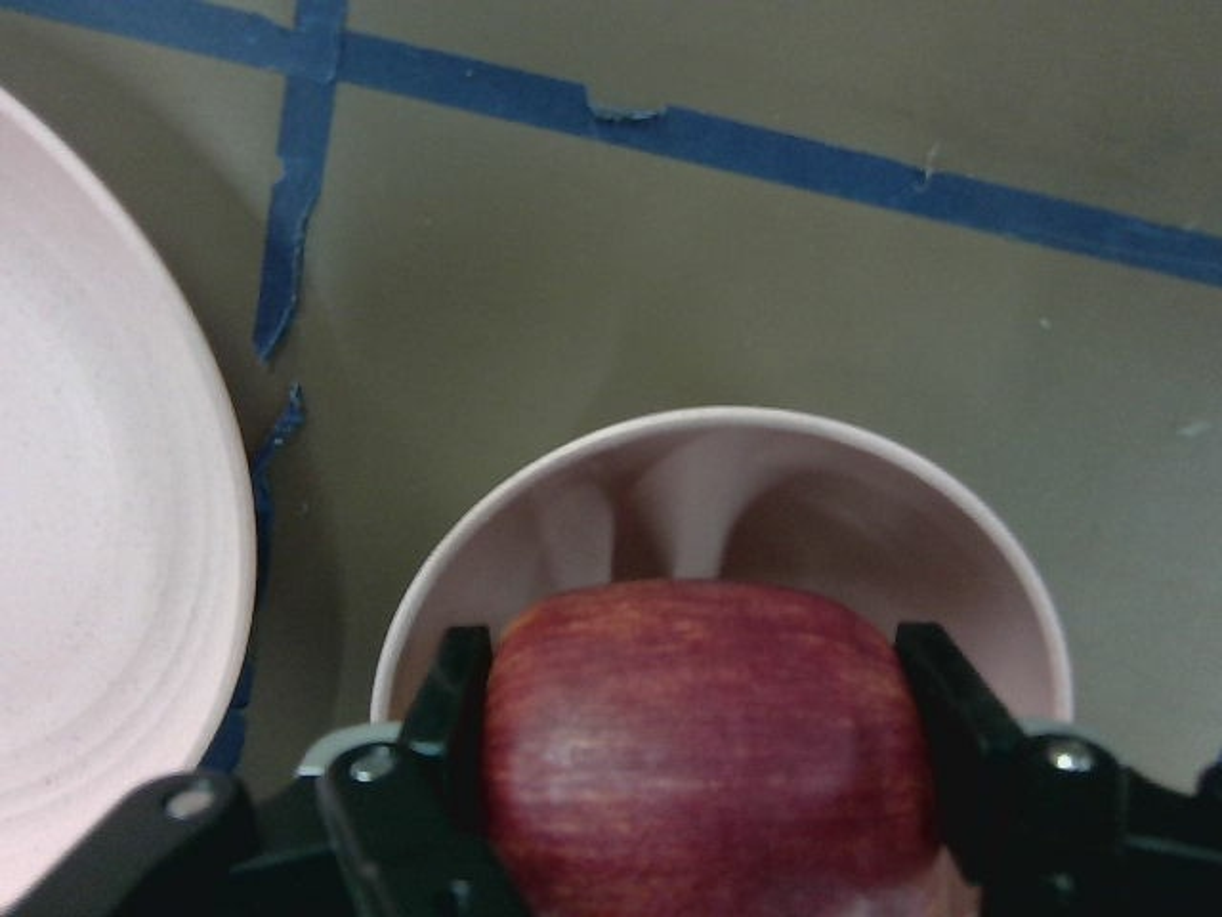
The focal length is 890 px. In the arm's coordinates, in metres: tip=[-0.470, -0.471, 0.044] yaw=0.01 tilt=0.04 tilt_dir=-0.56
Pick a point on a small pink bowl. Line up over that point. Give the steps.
Small pink bowl: at (802, 480)
Spot straight below the gripper: (691, 671)
Error right in the picture ≈ 0.026 m
Error up in the picture ≈ 0.026 m
Picture right, in the arm's axes = (cos(yaw), sin(yaw)) = (cos(0.01), sin(0.01)) = (1.000, 0.010)
Picture up, in the arm's axes = (-sin(yaw), cos(yaw)) = (-0.010, 1.000)
Move = error right × picture right + error up × picture up = 0.026 × (1.000, 0.010) + 0.026 × (-0.010, 1.000) = (0.026, 0.026) m
New position = tip + move = (-0.470, -0.471) + (0.026, 0.026) = (-0.444, -0.445) m
Length of the move = √(0.026² + 0.026²) = 0.037 m
Lined up already (within 0.02 m)? 0.037 ≥ 0.02, so no
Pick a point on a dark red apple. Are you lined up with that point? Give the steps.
Dark red apple: at (697, 734)
Spot straight below the gripper: (691, 671)
Error right in the picture ≈ -0.003 m
Error up in the picture ≈ 0.011 m, ignoring height (the point only appears below the landing spot because of the viewpoint)
Picture right, in the arm's axes = (cos(yaw), sin(yaw)) = (cos(0.01), sin(0.01)) = (1.000, 0.010)
Picture up, in the arm's axes = (-sin(yaw), cos(yaw)) = (-0.010, 1.000)
Move = error right × picture right + error up × picture up = -0.003 × (1.000, 0.010) + 0.011 × (-0.010, 1.000) = (-0.003, 0.011) m
New position = tip + move = (-0.470, -0.471) + (-0.003, 0.011) = (-0.473, -0.460) m
Length of the move = √((-0.003)² + 0.011²) = 0.011 m
Lined up (within 0.02 m)? 0.011 < 0.02, so yes
